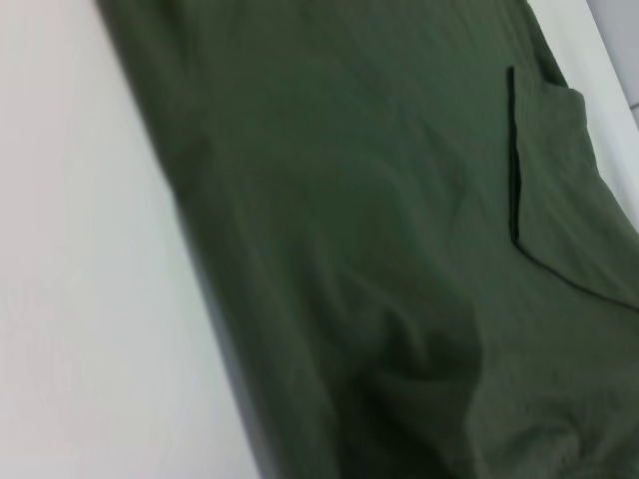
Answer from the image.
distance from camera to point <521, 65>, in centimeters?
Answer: It's 50.8cm away.
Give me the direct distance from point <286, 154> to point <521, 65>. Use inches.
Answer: Around 13.4in, point to point.
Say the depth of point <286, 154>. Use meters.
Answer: It's about 0.246m away.
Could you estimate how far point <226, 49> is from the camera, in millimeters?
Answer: 238mm or so.
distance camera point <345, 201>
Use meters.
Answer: Around 0.266m.
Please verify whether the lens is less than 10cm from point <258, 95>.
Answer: no
